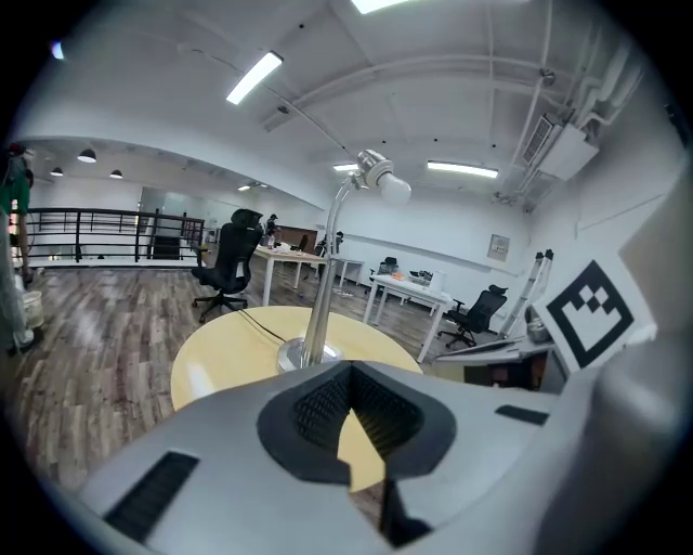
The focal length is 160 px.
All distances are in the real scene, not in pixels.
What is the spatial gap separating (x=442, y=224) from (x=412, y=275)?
1491 mm

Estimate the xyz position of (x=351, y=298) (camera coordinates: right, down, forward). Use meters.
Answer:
(0.040, 0.413, 3.471)

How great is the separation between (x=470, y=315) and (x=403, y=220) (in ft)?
9.512

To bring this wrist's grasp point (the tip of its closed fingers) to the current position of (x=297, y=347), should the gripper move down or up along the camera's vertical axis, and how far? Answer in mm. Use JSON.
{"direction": "down", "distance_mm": 106}

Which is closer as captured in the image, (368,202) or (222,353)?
(222,353)

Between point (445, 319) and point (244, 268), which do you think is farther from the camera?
point (445, 319)

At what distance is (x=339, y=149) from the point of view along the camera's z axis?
11.092ft

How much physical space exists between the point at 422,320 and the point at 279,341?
125.64 inches

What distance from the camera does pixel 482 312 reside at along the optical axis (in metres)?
2.101

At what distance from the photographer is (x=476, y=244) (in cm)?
323.0

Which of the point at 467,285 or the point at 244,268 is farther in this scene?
the point at 467,285

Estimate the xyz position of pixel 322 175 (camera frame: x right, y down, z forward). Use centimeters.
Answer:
(-87.2, -333.1, 467.3)

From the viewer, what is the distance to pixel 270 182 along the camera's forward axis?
138.63 inches

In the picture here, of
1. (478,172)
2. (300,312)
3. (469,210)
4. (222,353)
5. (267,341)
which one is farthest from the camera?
(469,210)

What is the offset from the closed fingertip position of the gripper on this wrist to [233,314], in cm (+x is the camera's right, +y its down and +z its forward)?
(-37.8, 6.0, 34.3)

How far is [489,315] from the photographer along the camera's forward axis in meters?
1.982

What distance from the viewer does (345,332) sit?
54.1 centimetres

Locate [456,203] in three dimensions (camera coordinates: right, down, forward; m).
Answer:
(2.620, -1.870, 3.392)

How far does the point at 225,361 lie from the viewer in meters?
0.273

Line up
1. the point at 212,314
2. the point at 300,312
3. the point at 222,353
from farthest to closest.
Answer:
the point at 212,314 > the point at 300,312 > the point at 222,353

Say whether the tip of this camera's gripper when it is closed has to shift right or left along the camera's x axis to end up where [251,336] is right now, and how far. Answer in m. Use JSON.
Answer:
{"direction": "left", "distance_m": 0.268}

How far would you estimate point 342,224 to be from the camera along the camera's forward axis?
5.108 m

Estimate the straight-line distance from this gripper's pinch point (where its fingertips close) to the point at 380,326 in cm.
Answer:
238.5

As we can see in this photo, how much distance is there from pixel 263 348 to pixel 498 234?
15.206 feet

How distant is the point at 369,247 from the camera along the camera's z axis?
15.411ft

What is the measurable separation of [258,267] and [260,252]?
2642mm

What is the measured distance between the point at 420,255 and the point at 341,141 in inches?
132.16
